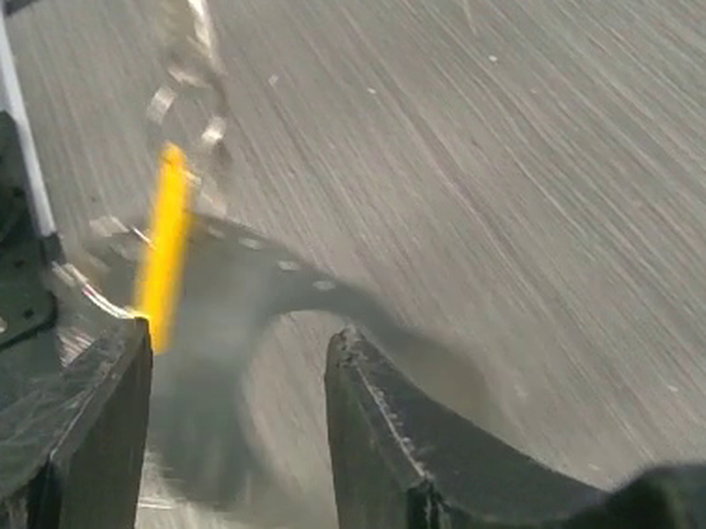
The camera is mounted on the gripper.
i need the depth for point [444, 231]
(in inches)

17.1 inches

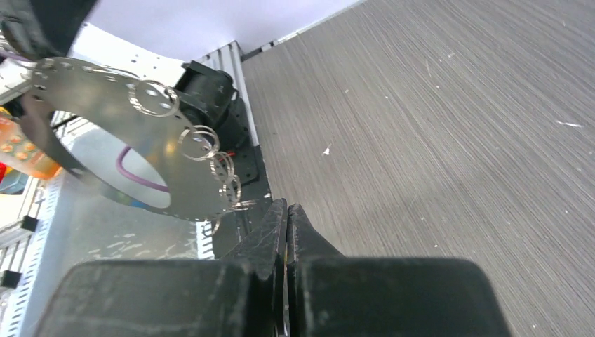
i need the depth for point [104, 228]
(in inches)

21.2 inches

